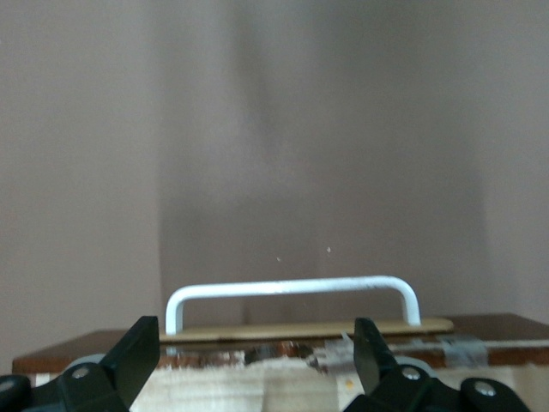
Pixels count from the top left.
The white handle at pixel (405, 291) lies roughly 12 cm from the fingertips.
